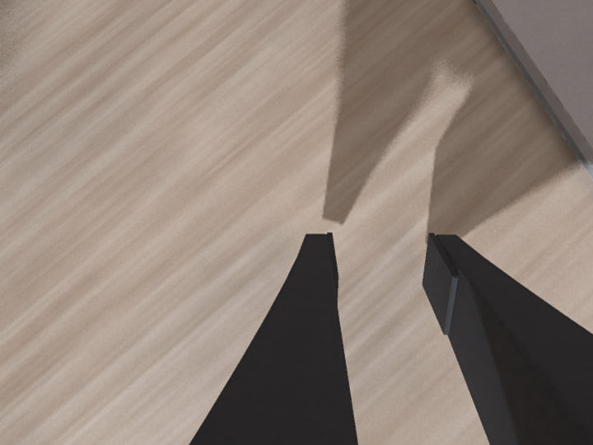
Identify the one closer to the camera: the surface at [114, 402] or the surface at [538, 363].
The surface at [538, 363]

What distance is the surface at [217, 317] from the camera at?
15.1 centimeters

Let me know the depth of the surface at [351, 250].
15.1 centimeters

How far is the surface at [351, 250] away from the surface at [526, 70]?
8.3 centimeters

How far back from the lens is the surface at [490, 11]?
16.8 centimeters

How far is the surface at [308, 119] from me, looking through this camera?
16.8 centimeters

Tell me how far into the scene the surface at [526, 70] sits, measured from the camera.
16.0 centimeters

